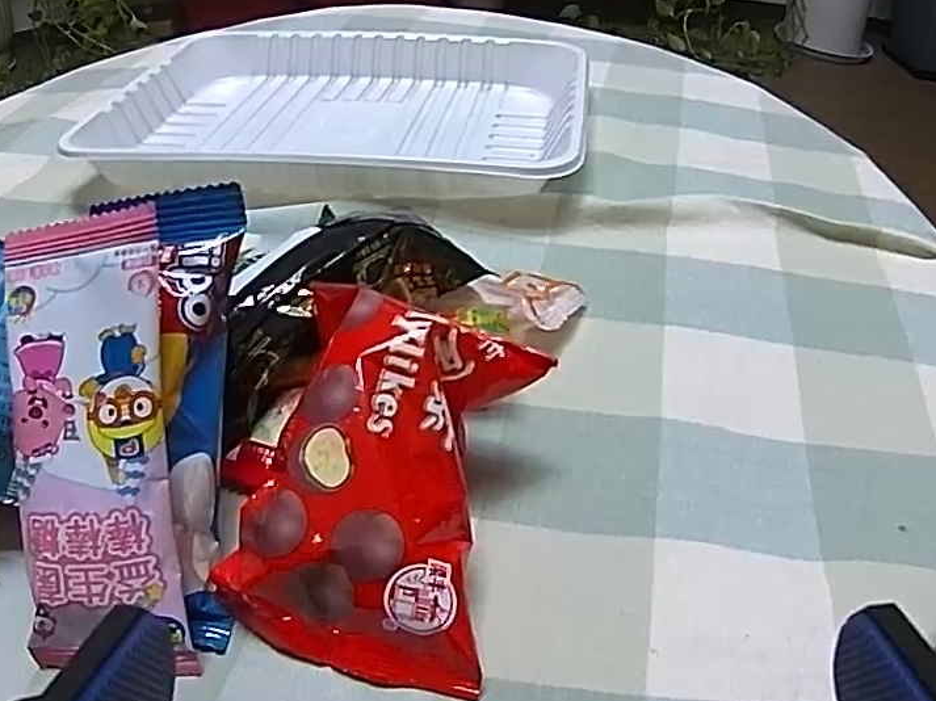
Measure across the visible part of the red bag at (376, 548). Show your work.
Physical size ≈ 8.2 cm
Edges: (333, 666), (442, 373)
Size in pixels = √((442 - 333)² + (666 - 373)²) = 313 px
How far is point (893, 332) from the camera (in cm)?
31.2
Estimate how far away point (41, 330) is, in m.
0.189
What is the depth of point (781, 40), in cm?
204.0
